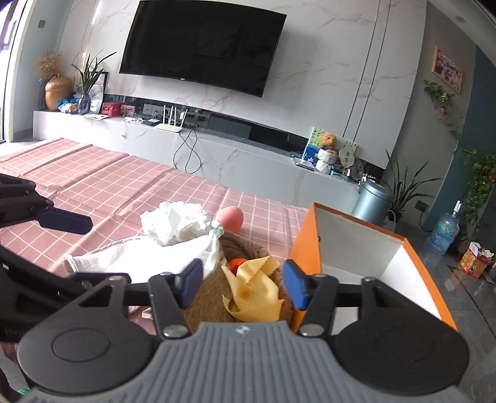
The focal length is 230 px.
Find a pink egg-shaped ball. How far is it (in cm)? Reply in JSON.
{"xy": [231, 217], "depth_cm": 43.3}
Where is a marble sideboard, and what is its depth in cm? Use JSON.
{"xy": [236, 161], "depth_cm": 159.3}
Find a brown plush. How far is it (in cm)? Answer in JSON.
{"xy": [205, 307], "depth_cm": 21.0}
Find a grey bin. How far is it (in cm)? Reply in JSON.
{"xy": [372, 201], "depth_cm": 137.9}
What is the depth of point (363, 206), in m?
1.436
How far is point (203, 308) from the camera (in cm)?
20.9
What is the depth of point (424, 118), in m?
1.465
